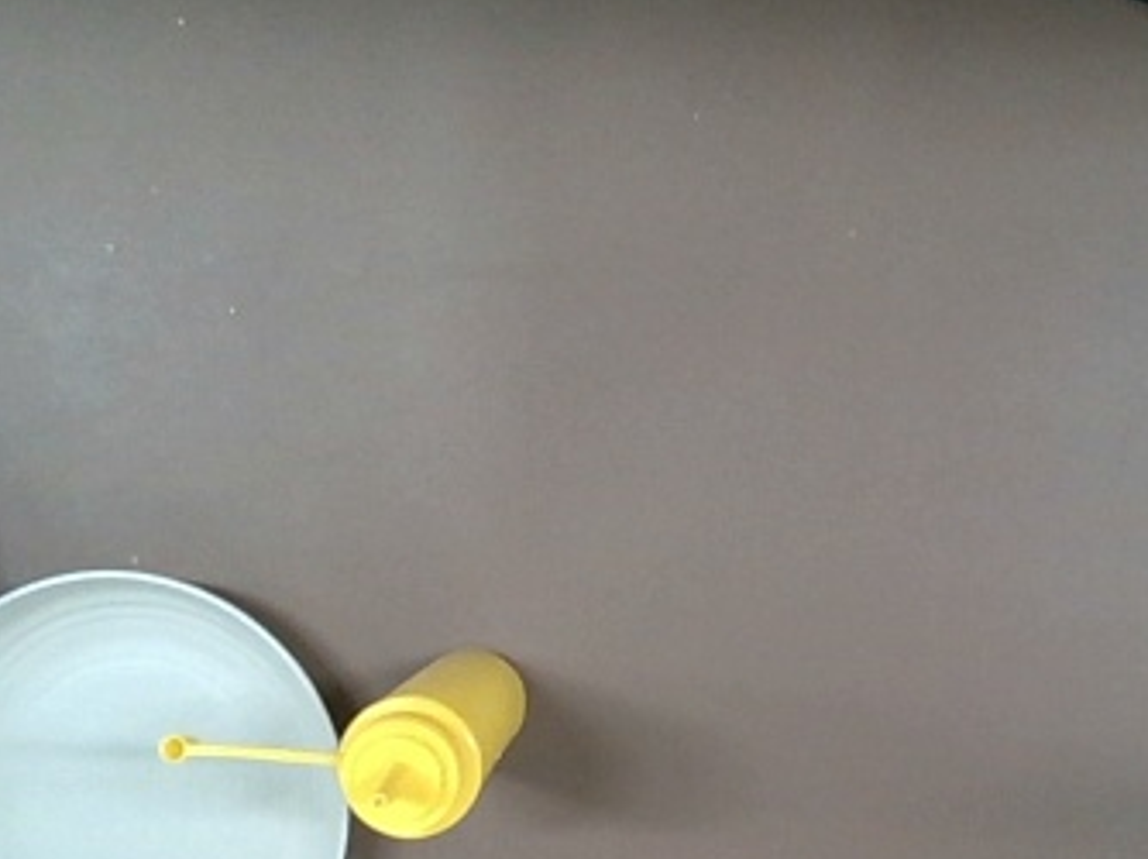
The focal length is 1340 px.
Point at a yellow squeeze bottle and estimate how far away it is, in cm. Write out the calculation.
Position in the image: (417, 761)
Edges: (389, 695), (479, 785)
Apparent span = sqrt((479 - 389)^2 + (785 - 695)^2) = 127 px
Real span ≈ 4.2 cm
Distance from the camera = focal length * real span / apparent span = 1340 * 4.2 / 127 = 44.3 cm
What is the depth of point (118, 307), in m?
0.567
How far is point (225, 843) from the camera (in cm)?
57.4
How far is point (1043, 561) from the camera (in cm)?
57.1
